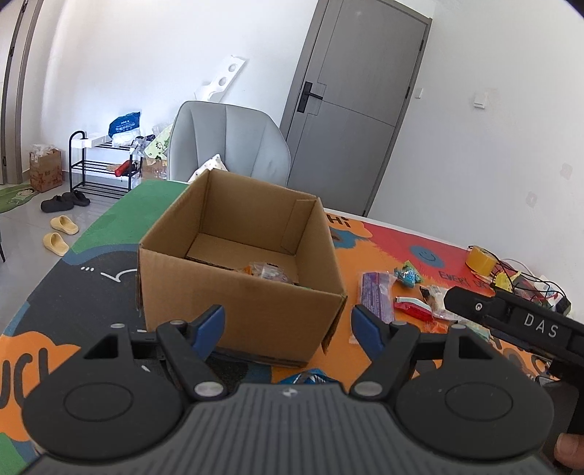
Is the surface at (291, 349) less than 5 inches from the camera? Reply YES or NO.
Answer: NO
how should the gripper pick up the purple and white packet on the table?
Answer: Gently, without crushing it
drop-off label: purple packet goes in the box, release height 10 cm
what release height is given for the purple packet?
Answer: The release height is 10 cm.
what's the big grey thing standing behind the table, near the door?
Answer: It looks like the back of a grey chair.
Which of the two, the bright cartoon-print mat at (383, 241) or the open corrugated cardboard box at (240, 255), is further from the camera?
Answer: the bright cartoon-print mat
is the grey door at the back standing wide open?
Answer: No, it's shut
